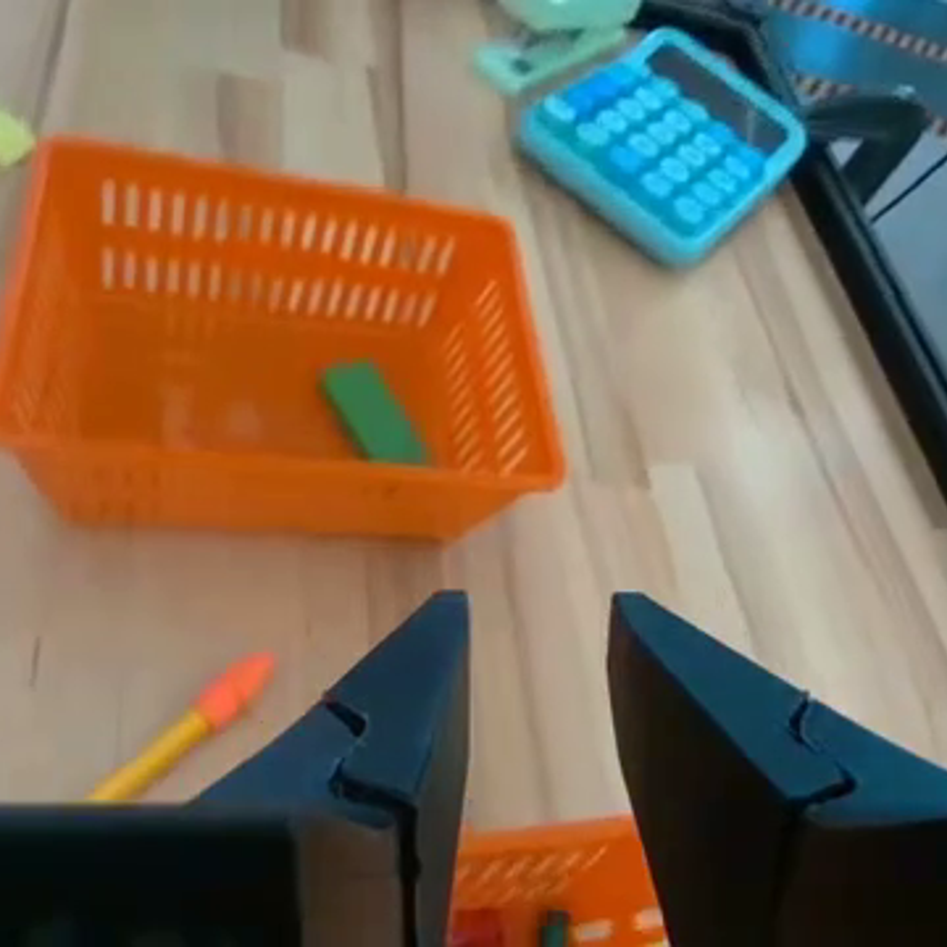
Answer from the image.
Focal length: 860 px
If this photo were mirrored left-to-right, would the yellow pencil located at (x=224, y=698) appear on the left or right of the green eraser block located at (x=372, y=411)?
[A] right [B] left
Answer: A
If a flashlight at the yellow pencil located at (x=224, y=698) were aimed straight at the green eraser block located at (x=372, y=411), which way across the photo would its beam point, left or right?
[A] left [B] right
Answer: B
